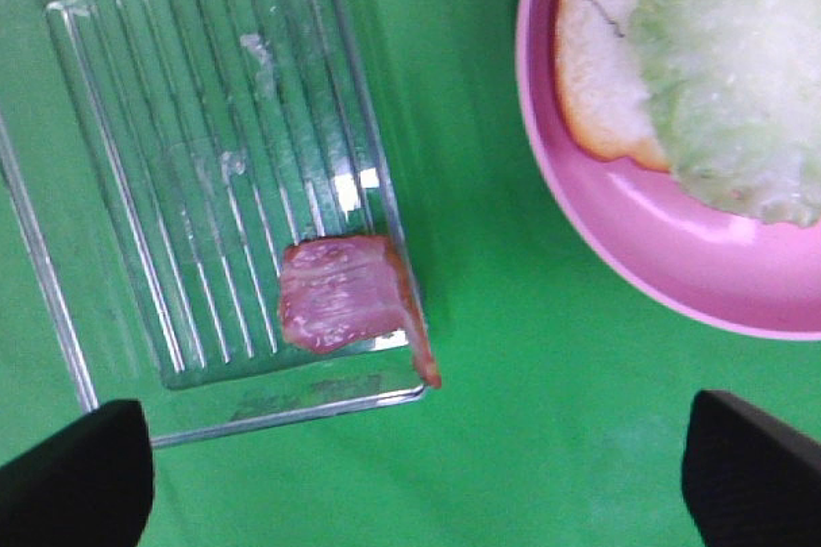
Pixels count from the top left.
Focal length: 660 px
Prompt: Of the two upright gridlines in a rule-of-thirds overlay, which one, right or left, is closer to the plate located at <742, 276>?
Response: Right.

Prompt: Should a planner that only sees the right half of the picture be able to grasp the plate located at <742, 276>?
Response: Yes.

